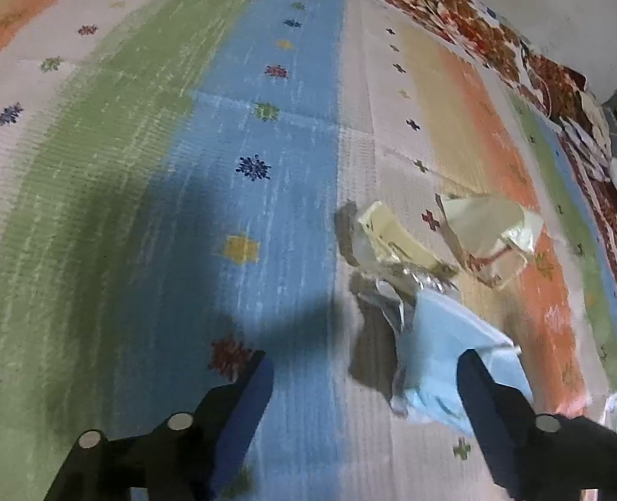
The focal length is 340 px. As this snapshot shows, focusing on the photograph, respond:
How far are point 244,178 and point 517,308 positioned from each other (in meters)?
0.257

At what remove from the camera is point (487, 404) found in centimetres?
7.6

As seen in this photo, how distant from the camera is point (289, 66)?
0.277 meters

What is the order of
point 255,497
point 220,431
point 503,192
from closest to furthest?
point 220,431, point 255,497, point 503,192

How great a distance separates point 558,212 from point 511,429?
1.651 feet

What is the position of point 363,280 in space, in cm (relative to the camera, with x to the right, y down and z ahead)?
(3.4, 1.8, 20.5)

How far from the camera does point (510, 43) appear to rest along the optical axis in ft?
2.229

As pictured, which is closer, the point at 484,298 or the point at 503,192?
the point at 484,298

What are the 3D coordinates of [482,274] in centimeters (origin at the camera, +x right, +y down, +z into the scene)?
(13.8, 1.8, 24.2)

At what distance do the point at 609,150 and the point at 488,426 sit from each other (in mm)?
1212

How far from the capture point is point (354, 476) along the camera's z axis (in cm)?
14.5

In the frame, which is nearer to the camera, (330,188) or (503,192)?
(330,188)

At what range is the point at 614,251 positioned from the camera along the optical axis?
50.4 cm

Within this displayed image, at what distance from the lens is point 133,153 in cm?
18.0

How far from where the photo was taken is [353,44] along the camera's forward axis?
348mm

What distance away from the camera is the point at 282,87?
0.259 metres

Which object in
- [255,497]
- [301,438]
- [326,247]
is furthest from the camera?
[326,247]

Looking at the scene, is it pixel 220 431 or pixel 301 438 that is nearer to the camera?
pixel 220 431

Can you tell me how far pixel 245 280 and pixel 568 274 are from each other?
40.9 centimetres

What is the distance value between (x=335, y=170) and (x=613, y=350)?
0.480m

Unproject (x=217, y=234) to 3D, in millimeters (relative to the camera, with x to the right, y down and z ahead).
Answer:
(-50, -9, 181)

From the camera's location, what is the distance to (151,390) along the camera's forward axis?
132 mm

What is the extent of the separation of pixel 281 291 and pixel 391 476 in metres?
0.120
